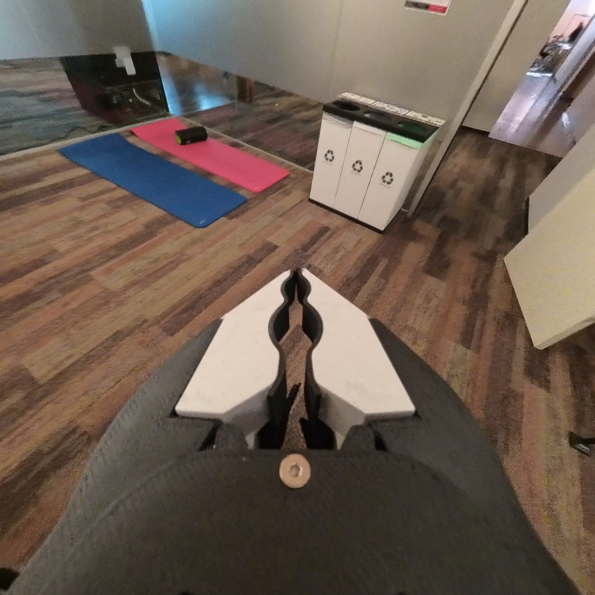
Q1. how far away is the point at [178, 164] from the camera in this shot
(in m)
A1. 2.53 m.

Q2. how far away is the point at [127, 250] from the camera in this shot
(in m)
A2. 1.74 m.

Q3. how far away is the point at [121, 62] from the camera in this shot
(in m)
A3. 2.70 m.

